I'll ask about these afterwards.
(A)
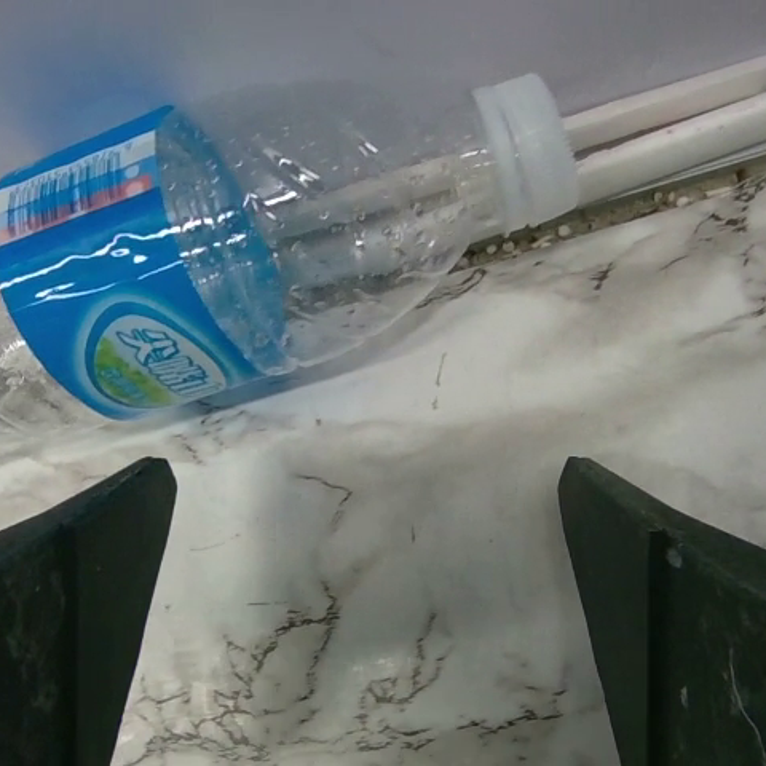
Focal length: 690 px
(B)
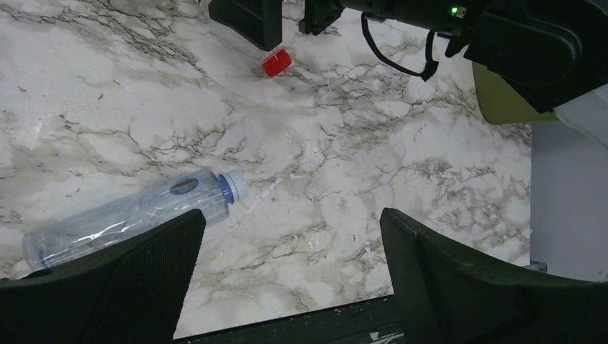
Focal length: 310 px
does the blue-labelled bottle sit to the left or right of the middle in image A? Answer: left
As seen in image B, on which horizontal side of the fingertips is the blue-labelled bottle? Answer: left
